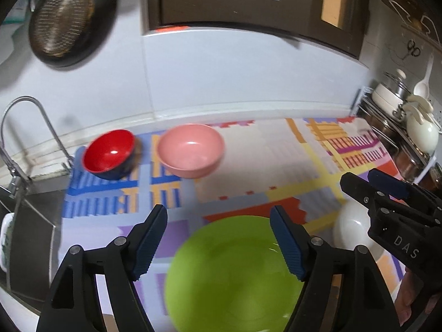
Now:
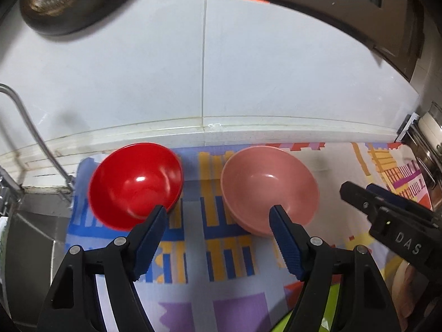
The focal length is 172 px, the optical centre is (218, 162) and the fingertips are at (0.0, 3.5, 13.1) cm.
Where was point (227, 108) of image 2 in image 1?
[168, 103]
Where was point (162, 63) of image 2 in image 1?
[124, 80]
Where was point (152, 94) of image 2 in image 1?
[119, 100]
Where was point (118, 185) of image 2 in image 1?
[98, 159]
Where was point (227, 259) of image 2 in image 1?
[163, 196]
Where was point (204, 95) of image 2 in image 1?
[151, 97]
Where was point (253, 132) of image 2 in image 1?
[190, 118]
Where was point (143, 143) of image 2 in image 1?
[113, 131]
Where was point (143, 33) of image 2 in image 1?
[110, 63]
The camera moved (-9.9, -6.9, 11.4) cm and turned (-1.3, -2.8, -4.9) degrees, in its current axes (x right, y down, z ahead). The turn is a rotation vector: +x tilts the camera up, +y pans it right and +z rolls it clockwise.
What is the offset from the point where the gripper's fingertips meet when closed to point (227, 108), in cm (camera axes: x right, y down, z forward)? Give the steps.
Same point in image 1: (168, 103)
Lens distortion: too large to triangulate
Estimated depth ≈ 25.3 cm
Right of the camera ≈ 1.3 cm
Down from the camera ≈ -8.2 cm
Offset = (right, down, depth) − fingertips = (1.3, -8.2, 25.3) − (0.0, 3.5, 13.1) = (1.3, -11.7, 12.2) cm
Is that point where the fingertips would close? no
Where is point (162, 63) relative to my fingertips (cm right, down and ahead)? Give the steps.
Same point in image 1: (124, 80)
Lens distortion: too large to triangulate
Estimated depth ≈ 18.3 cm
Right of the camera ≈ -7.0 cm
Down from the camera ≈ -12.4 cm
Offset = (right, down, depth) − fingertips = (-7.0, -12.4, 18.3) − (0.0, 3.5, 13.1) = (-7.0, -15.9, 5.2) cm
Is that point where the fingertips would close? no
